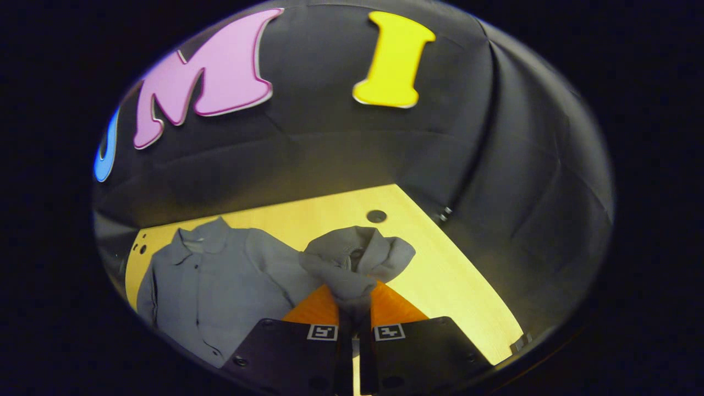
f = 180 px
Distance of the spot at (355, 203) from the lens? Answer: 20.0 inches
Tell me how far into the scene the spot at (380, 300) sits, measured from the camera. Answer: 4.0 inches
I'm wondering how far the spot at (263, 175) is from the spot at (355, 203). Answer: 10.5 inches
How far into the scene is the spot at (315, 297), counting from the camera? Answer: 4.2 inches
